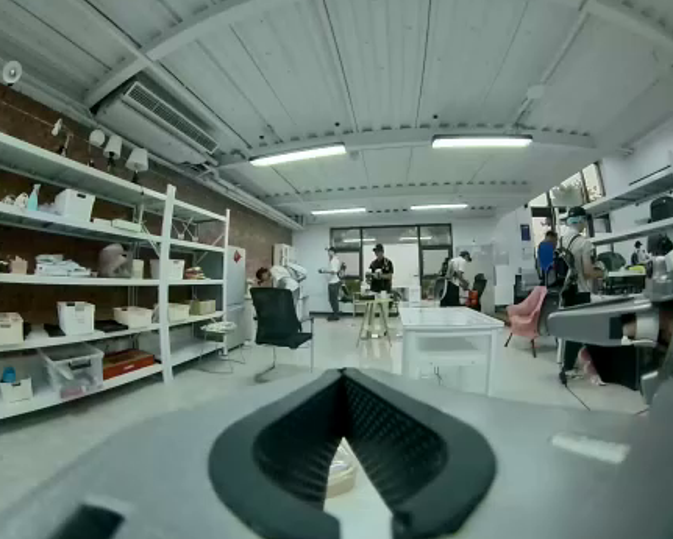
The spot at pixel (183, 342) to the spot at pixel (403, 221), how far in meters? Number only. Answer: 4.79
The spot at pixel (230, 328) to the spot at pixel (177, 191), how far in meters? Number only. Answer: 1.89
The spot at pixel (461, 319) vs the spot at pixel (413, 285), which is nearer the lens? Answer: spot at pixel (461, 319)
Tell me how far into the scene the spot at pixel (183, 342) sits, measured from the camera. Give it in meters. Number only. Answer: 2.52
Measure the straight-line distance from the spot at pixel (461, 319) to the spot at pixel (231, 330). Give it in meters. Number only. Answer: 2.24
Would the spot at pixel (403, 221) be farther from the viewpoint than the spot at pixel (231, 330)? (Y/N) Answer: Y
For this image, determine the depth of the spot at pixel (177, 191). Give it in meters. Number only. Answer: 2.60
